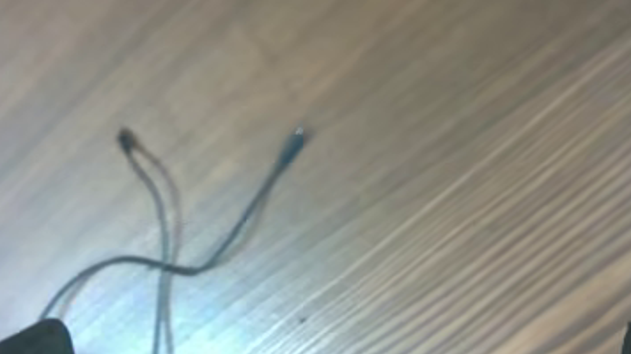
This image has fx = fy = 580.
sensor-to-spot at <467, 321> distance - 40.3 centimeters
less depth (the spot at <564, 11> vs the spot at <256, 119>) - the spot at <564, 11>
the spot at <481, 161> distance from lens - 40.4 centimeters
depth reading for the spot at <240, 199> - 47.3 centimeters
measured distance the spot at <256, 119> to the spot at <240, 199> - 6.6 centimeters
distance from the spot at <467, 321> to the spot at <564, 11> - 22.9 centimeters
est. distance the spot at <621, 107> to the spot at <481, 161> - 10.0 centimeters
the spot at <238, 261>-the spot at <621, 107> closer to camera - the spot at <621, 107>
